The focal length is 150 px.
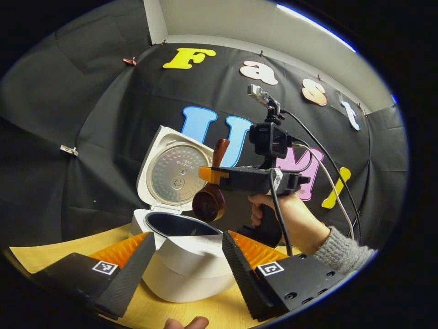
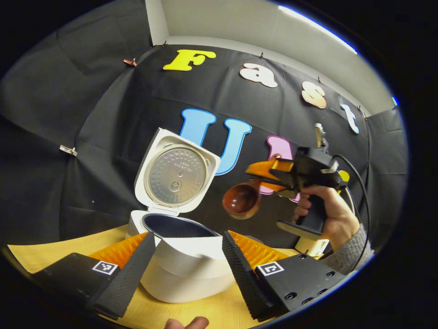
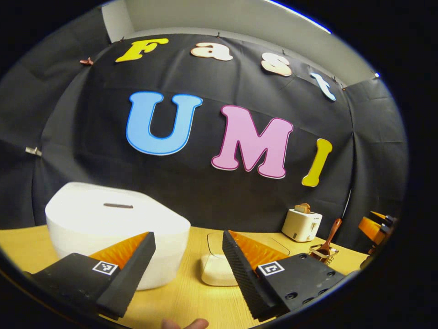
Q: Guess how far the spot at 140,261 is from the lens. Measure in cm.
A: The camera is separated from the spot at 140,261 by 8 cm.
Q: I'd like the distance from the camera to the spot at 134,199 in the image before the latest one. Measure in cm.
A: The spot at 134,199 in the image before the latest one lies at roughly 64 cm from the camera.
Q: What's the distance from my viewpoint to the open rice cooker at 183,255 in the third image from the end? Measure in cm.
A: The camera sees the open rice cooker at 183,255 in the third image from the end at a depth of 14 cm.
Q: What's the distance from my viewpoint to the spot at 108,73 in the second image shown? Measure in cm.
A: The range from the camera to the spot at 108,73 in the second image shown is 50 cm.
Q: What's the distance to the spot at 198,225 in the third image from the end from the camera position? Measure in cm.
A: The camera sees the spot at 198,225 in the third image from the end at a depth of 41 cm.
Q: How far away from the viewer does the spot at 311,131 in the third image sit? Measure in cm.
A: The distance between the lens and the spot at 311,131 in the third image is 64 cm.
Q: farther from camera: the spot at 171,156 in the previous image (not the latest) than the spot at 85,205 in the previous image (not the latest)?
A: No
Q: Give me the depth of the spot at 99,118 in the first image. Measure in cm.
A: The camera sees the spot at 99,118 in the first image at a depth of 54 cm.
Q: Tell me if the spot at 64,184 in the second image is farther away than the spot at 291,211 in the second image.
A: No
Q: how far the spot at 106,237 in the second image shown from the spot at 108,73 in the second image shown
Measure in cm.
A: A string stretched from the spot at 106,237 in the second image shown to the spot at 108,73 in the second image shown would measure 94 cm.
